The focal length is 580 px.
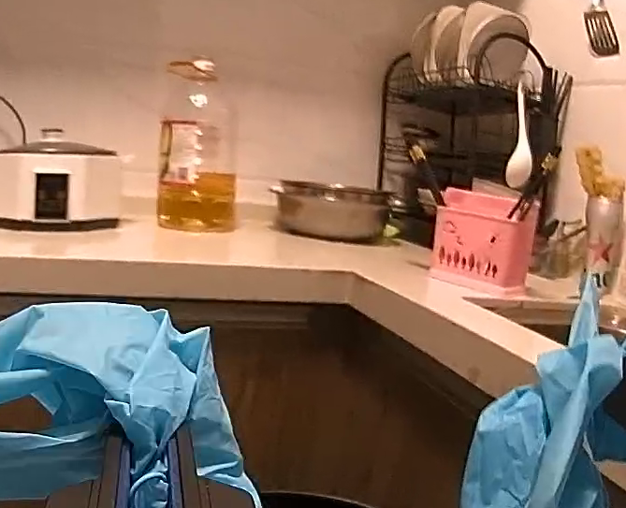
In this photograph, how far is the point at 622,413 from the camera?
144mm

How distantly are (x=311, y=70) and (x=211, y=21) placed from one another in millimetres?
267

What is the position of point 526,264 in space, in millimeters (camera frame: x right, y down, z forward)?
(329, 10, 828)

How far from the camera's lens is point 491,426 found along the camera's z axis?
5.77 inches

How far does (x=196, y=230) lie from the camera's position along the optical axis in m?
1.073

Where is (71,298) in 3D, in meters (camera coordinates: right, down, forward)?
(-0.308, 0.056, 0.685)

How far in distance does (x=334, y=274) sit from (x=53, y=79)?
783 mm

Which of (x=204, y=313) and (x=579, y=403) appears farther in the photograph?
(x=204, y=313)

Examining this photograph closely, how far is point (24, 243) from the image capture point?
2.453 ft

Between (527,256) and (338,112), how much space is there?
71.5 centimetres

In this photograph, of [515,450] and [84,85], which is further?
[84,85]

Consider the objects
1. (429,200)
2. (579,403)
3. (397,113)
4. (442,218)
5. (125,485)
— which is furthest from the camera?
(397,113)

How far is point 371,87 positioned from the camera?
1.422m

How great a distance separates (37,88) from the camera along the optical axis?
1.110 metres

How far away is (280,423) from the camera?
2.772ft

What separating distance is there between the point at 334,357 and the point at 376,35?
3.007 ft

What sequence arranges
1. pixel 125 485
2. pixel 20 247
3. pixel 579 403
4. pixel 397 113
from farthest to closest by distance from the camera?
pixel 397 113, pixel 20 247, pixel 579 403, pixel 125 485

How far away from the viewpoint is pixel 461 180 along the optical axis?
120.4 centimetres

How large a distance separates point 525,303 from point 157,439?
0.757 m

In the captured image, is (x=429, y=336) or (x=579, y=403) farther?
(x=429, y=336)

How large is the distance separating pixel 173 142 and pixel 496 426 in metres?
0.990

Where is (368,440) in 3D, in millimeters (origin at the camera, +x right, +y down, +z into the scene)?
(86, 255, 773)

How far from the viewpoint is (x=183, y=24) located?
4.006 ft
